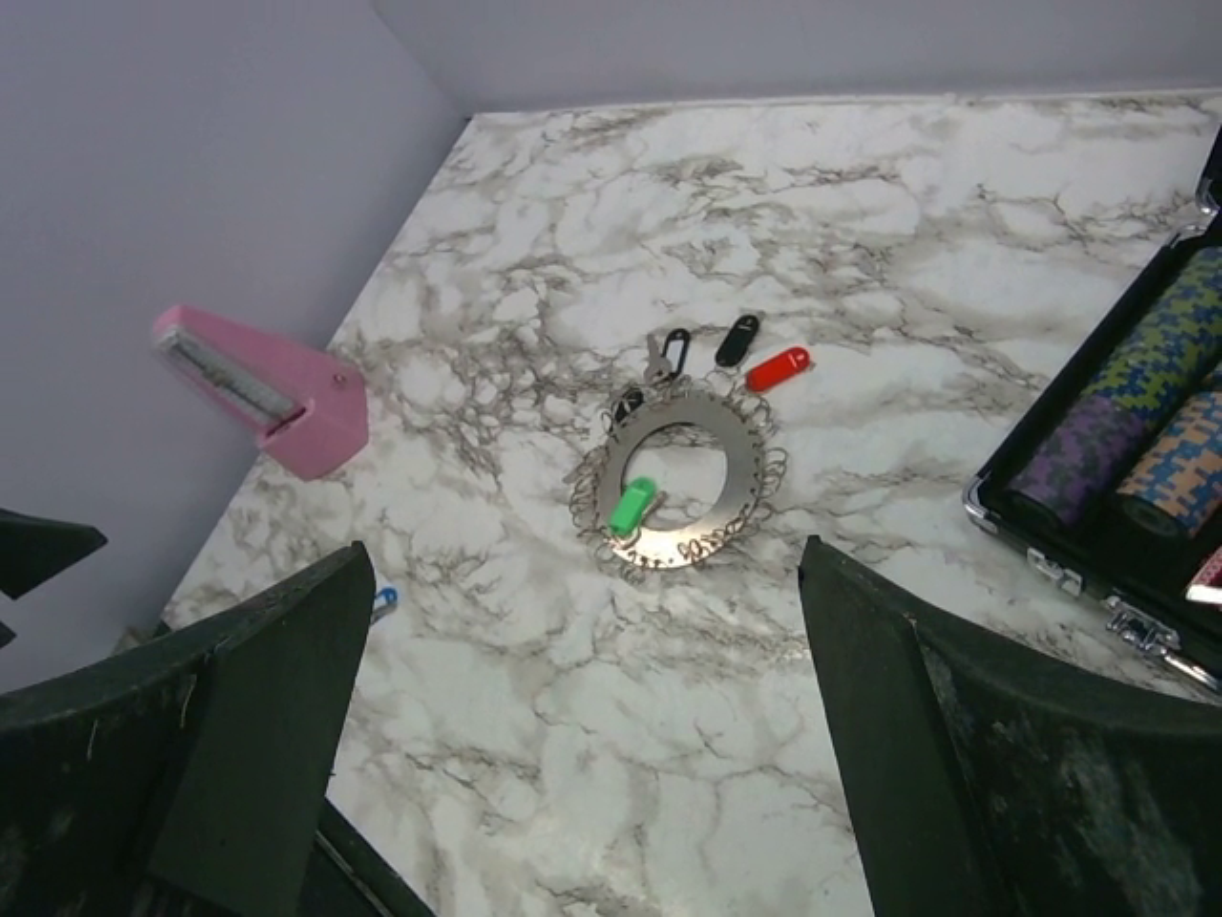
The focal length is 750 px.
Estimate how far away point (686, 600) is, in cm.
51.2
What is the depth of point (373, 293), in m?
0.880
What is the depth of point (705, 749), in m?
0.461
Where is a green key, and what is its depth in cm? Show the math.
Pixel: (634, 505)
Endpoints: (616, 536), (648, 479)
Span in pixels = √((648 − 616)² + (536 − 479)²) = 65 px
Real span ≈ 4.8 cm
Depth = focal length × real span ÷ span in pixels = 750 × 4.8 ÷ 65 = 55.4 cm
